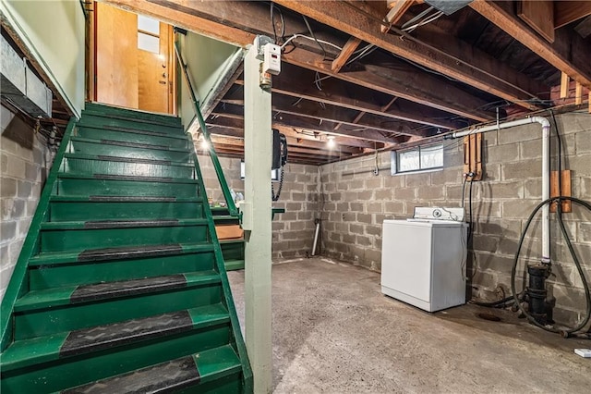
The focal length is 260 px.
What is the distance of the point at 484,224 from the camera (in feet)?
10.1

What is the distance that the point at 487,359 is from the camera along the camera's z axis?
1.96 meters

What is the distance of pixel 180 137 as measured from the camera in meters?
2.86

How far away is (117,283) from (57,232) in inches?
19.4

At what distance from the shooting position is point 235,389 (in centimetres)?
138

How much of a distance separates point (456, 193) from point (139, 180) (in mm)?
3564

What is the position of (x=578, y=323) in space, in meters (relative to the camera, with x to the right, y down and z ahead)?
(2.59, 1.15, 2.38)

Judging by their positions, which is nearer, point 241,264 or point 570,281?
point 241,264

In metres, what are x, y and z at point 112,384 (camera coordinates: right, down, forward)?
(-0.84, 0.86, 1.20)

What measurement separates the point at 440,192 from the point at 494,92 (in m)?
1.61

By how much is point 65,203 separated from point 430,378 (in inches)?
105

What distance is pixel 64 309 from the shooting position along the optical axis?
1269mm

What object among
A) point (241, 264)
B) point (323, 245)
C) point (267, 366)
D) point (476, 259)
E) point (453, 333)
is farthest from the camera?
point (323, 245)

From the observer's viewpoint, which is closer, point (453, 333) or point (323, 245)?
point (453, 333)

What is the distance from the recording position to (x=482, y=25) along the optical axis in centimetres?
179

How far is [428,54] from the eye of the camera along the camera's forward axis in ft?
5.63

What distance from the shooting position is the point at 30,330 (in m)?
1.21

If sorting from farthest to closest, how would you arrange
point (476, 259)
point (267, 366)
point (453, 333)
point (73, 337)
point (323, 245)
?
point (323, 245), point (476, 259), point (453, 333), point (267, 366), point (73, 337)

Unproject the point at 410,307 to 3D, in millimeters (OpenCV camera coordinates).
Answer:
(1296, 1244, 2938)

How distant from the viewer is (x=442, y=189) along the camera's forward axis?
353 centimetres

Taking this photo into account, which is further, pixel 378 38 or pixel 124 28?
pixel 124 28

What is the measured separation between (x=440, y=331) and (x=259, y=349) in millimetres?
1824

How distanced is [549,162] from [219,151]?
445 centimetres
